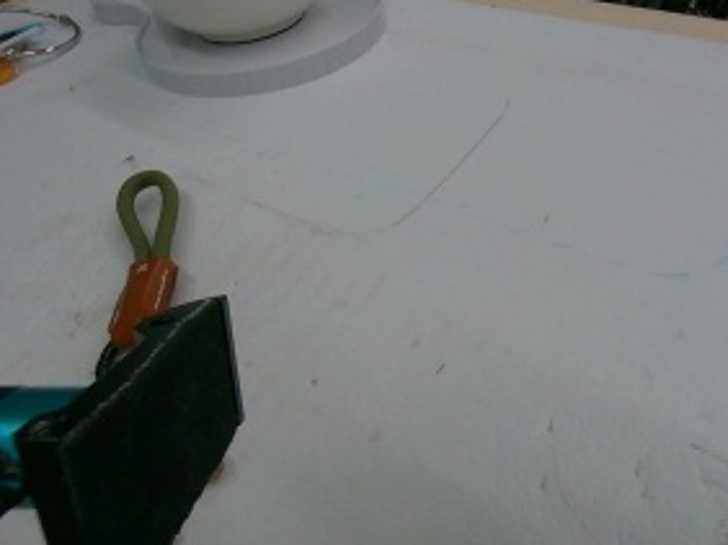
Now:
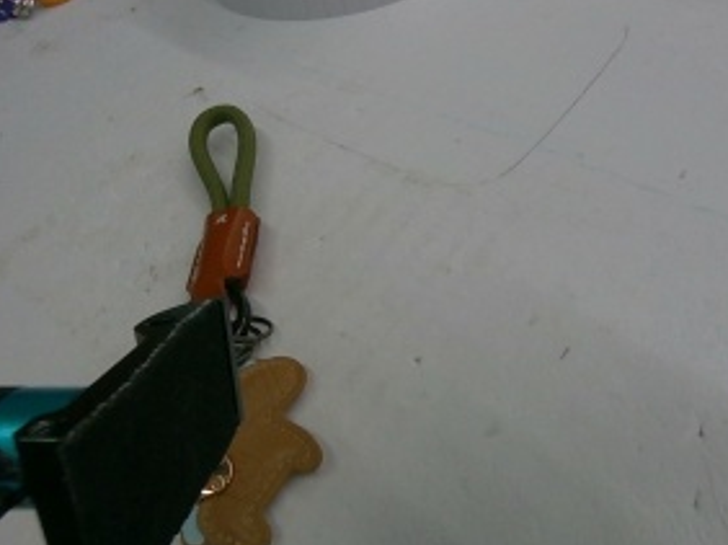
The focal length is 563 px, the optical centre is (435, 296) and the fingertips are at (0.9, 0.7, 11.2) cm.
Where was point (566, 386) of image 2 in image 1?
[440, 396]
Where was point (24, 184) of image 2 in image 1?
out of view
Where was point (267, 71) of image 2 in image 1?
[193, 140]
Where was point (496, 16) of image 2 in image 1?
[398, 92]
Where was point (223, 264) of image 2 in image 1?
[142, 306]
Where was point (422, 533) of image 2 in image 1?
[309, 526]
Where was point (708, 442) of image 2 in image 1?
[555, 435]
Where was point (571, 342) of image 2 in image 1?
[446, 359]
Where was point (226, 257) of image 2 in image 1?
[145, 300]
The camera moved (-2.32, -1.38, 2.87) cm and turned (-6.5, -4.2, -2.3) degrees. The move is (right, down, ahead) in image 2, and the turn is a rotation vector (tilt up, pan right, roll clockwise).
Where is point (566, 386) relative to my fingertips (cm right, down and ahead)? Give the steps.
In image 1: (440, 396)
Lens distortion: small
With the camera's turn undone = (440, 396) rotated by (6.5, 4.2, 2.3) degrees = (478, 332)
Disparity in x = 478 - 566 = -88 px
Pixels from centre = 478 - 435 = 43 px
Depth = (focal length * move right - pixels from centre * move ahead) / disparity = (563 * (-2.32) - 43 * 2.87) / (-88) = (-1306.16 - 123.41) / (-88) = -1429.57 / (-88) = 16.2 cm
Right of the camera = (x - centre x) * depth / focal length = (566 - 435) * 16.2 / 563 = 3.8 cm
Down from the camera = (y - centre y) * depth / focal length = (386 - 296) * 16.2 / 563 = 2.6 cm
Offset = (right, down, depth) - fingertips = (3.8, 2.6, 16.2) - (0.9, 0.7, 11.2) = (2.9, 1.9, 5.0) cm
Would closing now pinch that exact spot? no
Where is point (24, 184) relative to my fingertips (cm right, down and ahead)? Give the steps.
In image 1: out of view, so can't triangulate
Estimated depth ≈ 24.9 cm
Right of the camera ≈ -18.4 cm
Down from the camera ≈ -5.0 cm
Offset = (right, down, depth) - fingertips = (-18.4, -5.0, 24.9) - (0.9, 0.7, 11.2) = (-19.3, -5.7, 13.7) cm
Would closing now pinch that exact spot? no
